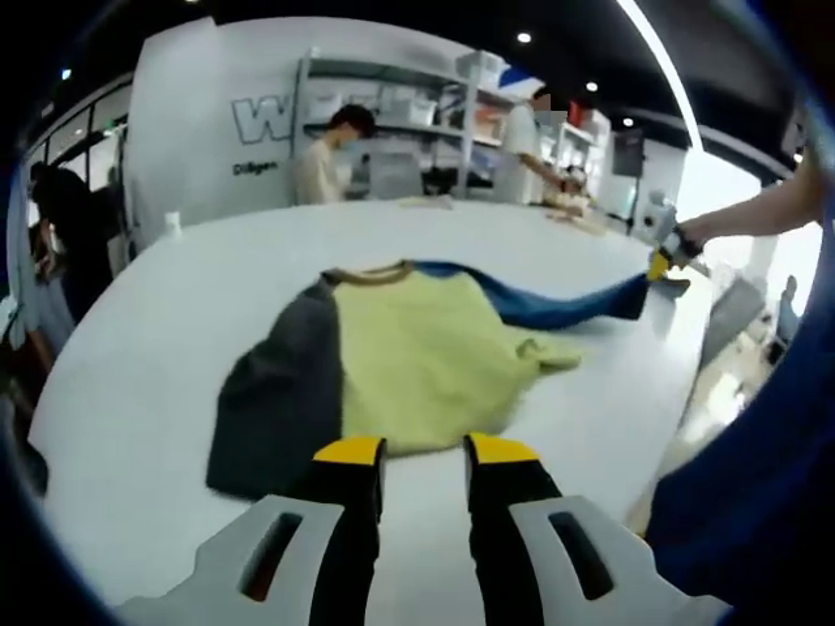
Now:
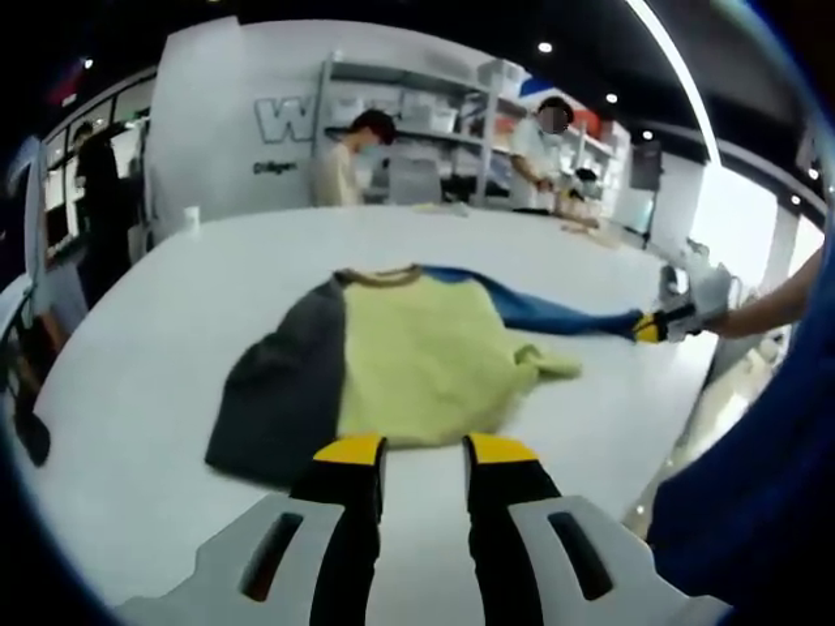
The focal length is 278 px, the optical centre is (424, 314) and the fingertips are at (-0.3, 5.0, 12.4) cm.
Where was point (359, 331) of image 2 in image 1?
[353, 333]
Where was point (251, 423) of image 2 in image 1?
[249, 439]
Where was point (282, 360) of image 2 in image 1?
[277, 369]
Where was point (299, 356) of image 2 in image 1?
[294, 364]
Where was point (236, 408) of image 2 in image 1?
[233, 424]
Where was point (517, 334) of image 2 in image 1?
[514, 329]
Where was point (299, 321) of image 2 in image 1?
[291, 326]
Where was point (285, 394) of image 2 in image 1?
[282, 405]
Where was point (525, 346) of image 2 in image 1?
[525, 340]
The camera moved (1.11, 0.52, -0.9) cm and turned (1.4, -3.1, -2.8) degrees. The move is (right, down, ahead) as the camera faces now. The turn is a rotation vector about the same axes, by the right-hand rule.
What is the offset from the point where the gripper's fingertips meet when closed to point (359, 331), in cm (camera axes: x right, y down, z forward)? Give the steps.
Match in image 1: (353, 333)
Lens distortion: small
Without the rotation = (353, 333) rotated by (-1.4, 3.1, 2.8) degrees = (368, 336)
Disparity in x = 368 - 359 = 9 px, too small to triangulate
Estimated depth ~ 30.4 cm
Right of the camera ~ -7.3 cm
Down from the camera ~ 2.0 cm
From the fingertips = (right, down, depth) - fingertips = (-7.3, 2.0, 30.4) - (-0.3, 5.0, 12.4) = (-7.0, -3.0, 18.0) cm
Between the fingers? no
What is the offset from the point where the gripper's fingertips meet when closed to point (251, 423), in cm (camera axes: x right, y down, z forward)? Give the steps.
Match in image 1: (249, 439)
Lens distortion: too large to triangulate
Estimated depth ~ 18.1 cm
Right of the camera ~ -14.1 cm
Down from the camera ~ 8.9 cm
From the fingertips = (right, down, depth) - fingertips = (-14.1, 8.9, 18.1) - (-0.3, 5.0, 12.4) = (-13.8, 3.9, 5.7) cm
Between the fingers? no
